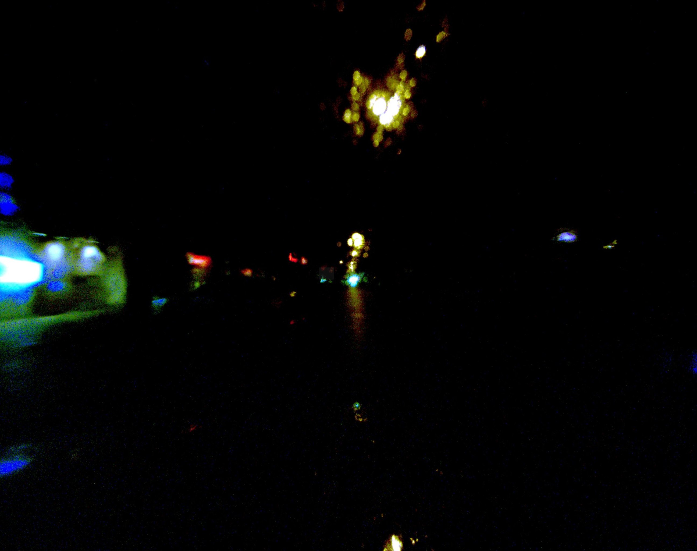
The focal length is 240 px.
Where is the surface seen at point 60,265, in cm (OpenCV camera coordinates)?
(-1053, -48, 891)

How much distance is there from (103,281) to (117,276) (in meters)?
0.51

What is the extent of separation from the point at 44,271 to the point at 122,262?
2.33 metres

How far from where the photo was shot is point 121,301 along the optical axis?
1066 cm

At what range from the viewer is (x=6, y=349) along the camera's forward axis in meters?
5.33

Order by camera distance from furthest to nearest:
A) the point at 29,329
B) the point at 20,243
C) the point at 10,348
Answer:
1. the point at 20,243
2. the point at 29,329
3. the point at 10,348

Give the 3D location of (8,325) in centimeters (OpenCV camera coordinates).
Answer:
(-1063, 146, 763)

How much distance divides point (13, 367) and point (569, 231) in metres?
16.7

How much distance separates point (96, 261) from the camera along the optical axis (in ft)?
33.7

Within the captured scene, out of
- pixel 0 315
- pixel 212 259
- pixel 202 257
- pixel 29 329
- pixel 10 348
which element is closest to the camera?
pixel 10 348

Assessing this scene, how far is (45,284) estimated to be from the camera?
8.51 meters

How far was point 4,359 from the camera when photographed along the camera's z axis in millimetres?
4787

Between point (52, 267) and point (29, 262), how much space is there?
55 cm

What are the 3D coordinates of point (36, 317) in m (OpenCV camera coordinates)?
(-10.92, 1.38, 8.53)

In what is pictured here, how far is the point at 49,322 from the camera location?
8.14m

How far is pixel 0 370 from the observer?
4.26m

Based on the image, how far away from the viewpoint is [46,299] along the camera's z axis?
27.9ft

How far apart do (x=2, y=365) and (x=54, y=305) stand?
6070 millimetres

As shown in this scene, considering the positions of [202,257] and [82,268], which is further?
[202,257]

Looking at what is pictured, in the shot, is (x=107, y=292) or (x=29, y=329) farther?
(x=107, y=292)

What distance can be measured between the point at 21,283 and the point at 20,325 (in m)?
1.45

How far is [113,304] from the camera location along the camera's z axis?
10.6m

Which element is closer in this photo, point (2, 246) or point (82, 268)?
point (2, 246)
